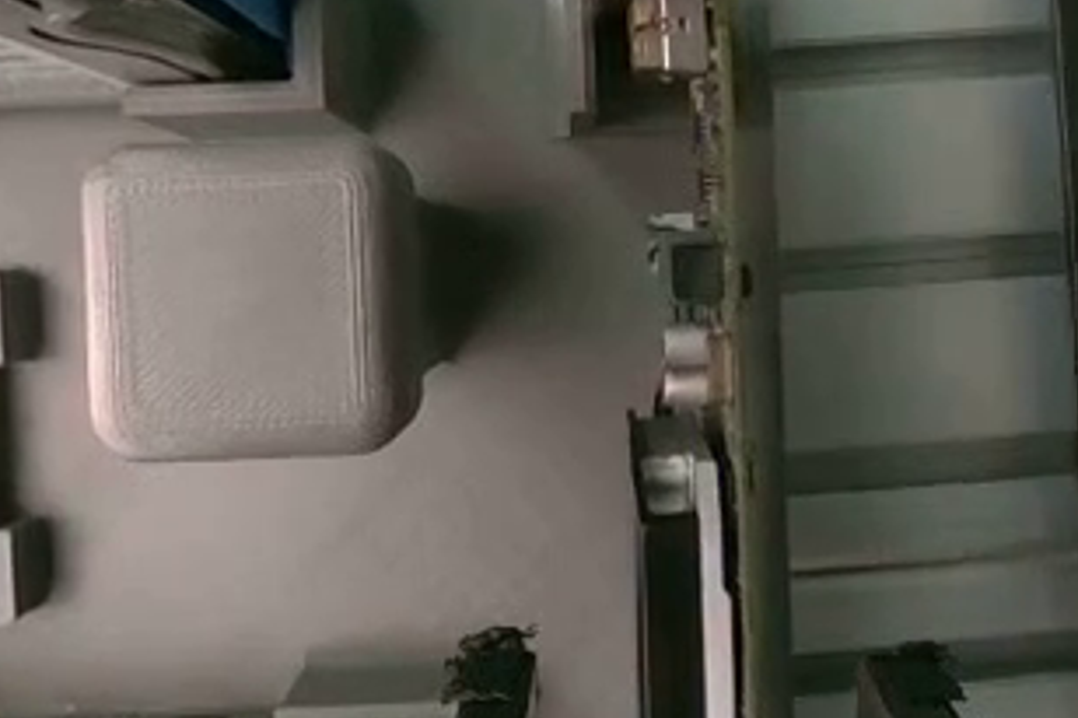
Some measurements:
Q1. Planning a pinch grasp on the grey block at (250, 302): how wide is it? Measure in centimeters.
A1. 3.1 cm

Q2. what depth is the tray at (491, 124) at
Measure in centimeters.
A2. Depth: 26.5 cm.

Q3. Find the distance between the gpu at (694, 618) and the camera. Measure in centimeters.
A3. 19.0 cm from the camera.

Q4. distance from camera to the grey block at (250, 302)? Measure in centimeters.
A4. 12.3 cm, roughly.

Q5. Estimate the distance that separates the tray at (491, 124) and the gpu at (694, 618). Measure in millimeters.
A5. The distance is about 113 mm.

